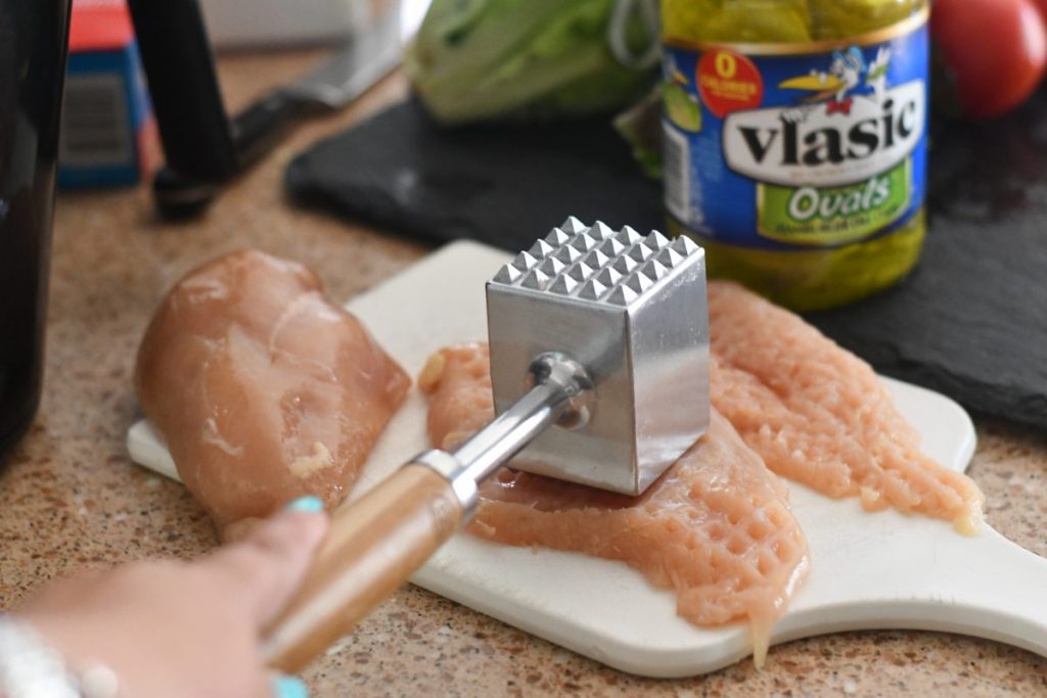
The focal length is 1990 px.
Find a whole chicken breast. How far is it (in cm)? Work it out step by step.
Pixel: (263, 386)
Edges: (185, 277), (343, 497)
Span in pixels = √((343 - 185)² + (497 - 277)²) = 271 px
Real span ≈ 8.3 cm
Distance from the camera = focal length · real span / span in pixels = 1990 · 8.3 / 271 = 60.9 cm
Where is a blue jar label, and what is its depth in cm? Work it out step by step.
Pixel: (797, 137)
Edges: (663, 160), (926, 117)
Span in pixels = √((926 - 663)² + (160 - 117)²) = 266 px
Real span ≈ 8.9 cm
Distance from the camera = focal length · real span / span in pixels = 1990 · 8.9 / 266 = 66.6 cm
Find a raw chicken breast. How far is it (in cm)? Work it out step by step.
Pixel: (651, 529)
Edges: (431, 417), (799, 579)
Span in pixels = √((799 - 431)² + (579 - 417)²) = 402 px
Real span ≈ 11.4 cm
Distance from the camera = focal length · real span / span in pixels = 1990 · 11.4 / 402 = 56.4 cm
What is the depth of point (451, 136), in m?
0.87
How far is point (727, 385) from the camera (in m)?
0.62
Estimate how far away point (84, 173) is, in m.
0.85
